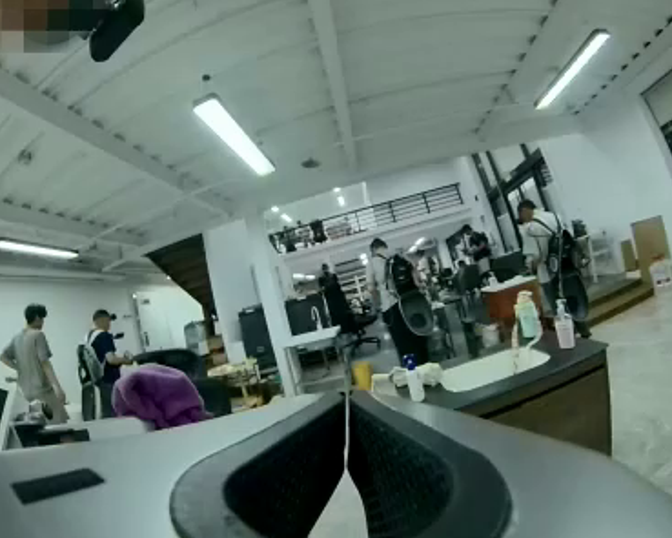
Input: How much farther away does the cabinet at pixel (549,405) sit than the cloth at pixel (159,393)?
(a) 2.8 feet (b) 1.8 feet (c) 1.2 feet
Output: (b)
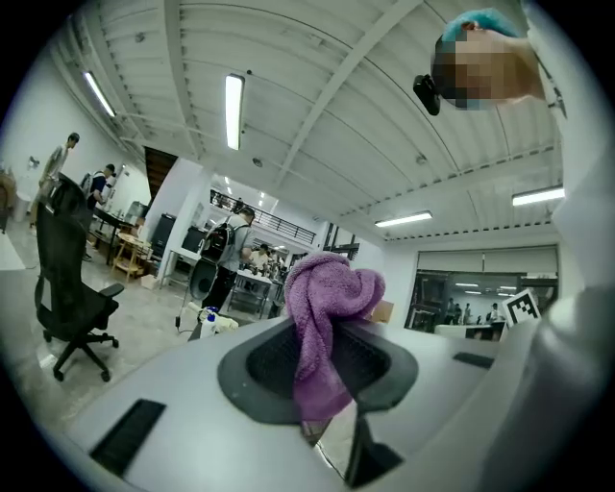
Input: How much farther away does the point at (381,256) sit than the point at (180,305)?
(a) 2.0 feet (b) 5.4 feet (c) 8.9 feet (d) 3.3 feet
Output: (c)
